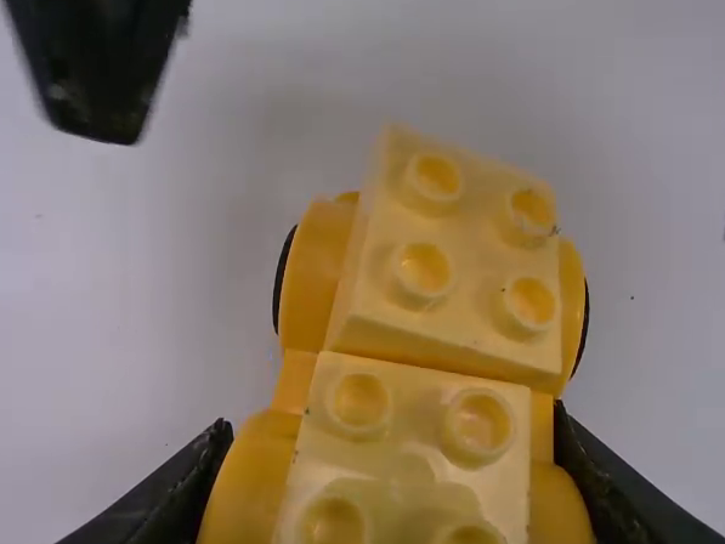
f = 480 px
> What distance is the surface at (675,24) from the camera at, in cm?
18.0 cm
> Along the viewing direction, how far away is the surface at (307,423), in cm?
6.4 cm
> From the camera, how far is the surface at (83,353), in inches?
4.4 in
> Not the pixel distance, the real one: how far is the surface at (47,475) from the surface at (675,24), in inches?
9.7 in
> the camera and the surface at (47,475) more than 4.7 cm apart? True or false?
true
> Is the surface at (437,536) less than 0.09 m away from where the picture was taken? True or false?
true
